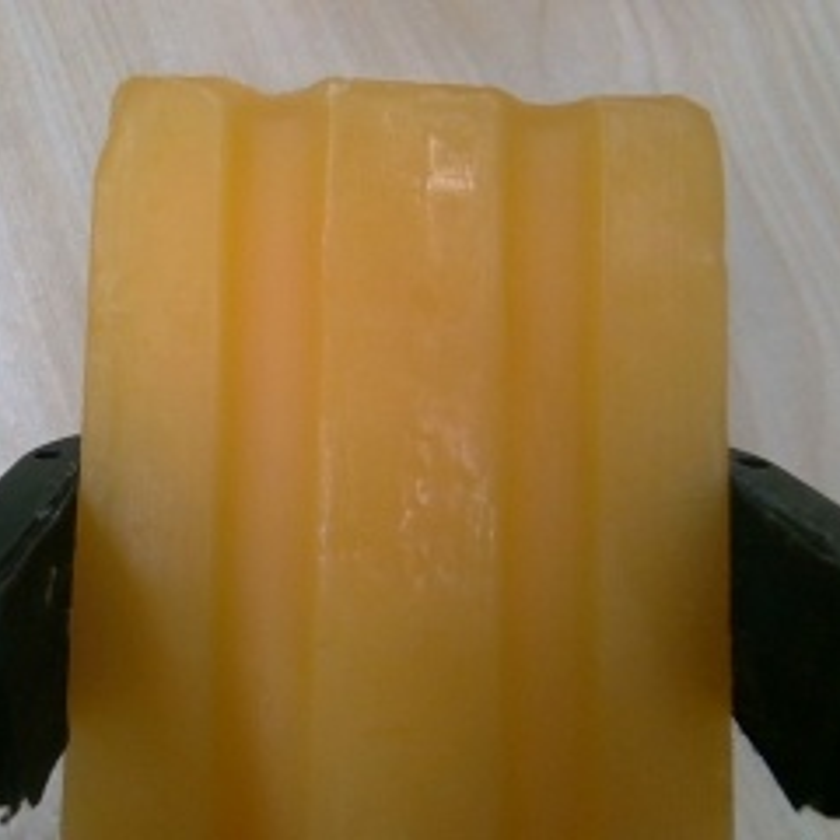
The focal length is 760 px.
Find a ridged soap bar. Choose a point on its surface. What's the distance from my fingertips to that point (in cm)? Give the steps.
Where the fingertips would meet: pixel (370, 463), depth: about 11.2 cm
Ridged soap bar: pixel (400, 568), depth: about 6.6 cm
Ahead = object depth - fingertip depth = 6.6 - 11.2 = -4.6 cm
Right of the fingertips: about -0.1 cm
Down from the fingertips: about 0.6 cm
Total distance = sqrt(ahead^2 + right^2 + down^2) = sqrt((-4.6)^2 + (-0.1)^2 + 0.6^2) = 4.6 cm
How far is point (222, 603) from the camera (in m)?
0.07
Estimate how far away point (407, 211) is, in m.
0.07
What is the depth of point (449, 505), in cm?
6.6
